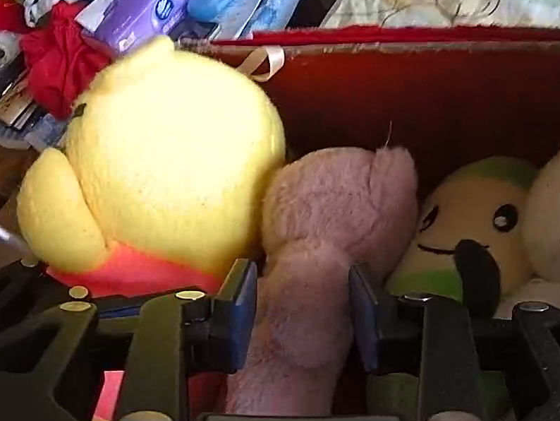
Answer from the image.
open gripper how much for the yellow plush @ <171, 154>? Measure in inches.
My estimate is 3.4in.
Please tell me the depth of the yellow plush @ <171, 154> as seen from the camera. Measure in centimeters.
The yellow plush @ <171, 154> sits about 19.4cm away.
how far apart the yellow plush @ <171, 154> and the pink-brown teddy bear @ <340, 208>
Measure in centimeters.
About 6.6cm, straight-line.
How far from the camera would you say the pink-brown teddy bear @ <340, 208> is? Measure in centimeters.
It's roughly 18.9cm from the lens.
